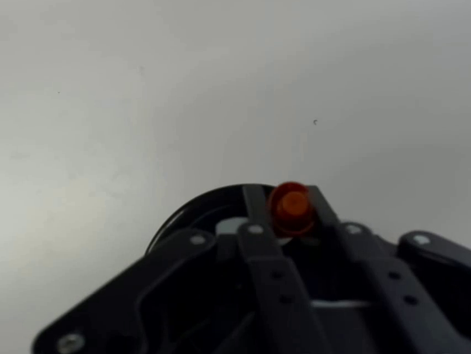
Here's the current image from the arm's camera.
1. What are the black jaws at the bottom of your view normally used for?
Gripping and holding objects
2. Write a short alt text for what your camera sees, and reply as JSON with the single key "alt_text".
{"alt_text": "A black robot gripper with a small orange round-ended object between its fingers, above a pale surface."}
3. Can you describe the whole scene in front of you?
My dark gripper reaches in from the bottom of the view, with a small orange, round-ended object between its fingers. Beneath it is a black item with a curved rim, partly hidden by the gripper. The rest of the view is a plain, pale grey-white surface with a few tiny dark specks.
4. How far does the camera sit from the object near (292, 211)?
14.3 cm
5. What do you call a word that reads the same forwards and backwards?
It is called a palindrome.
